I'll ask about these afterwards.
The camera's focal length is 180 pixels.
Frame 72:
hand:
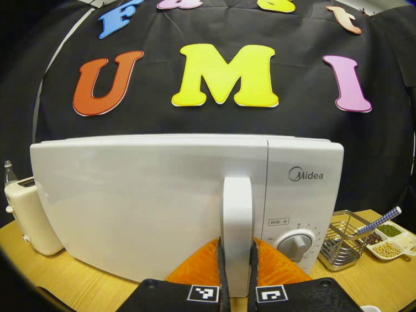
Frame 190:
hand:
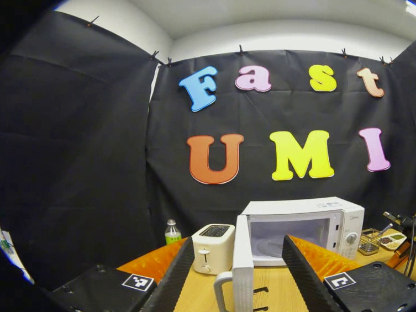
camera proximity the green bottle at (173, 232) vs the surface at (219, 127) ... The green bottle at (173, 232)
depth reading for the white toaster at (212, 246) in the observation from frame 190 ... 45.6 cm
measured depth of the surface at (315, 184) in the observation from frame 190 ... 80.7 cm
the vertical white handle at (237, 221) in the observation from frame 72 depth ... 11.1 cm
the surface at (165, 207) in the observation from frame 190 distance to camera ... 100.2 cm
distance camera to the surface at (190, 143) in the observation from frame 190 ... 103.1 cm
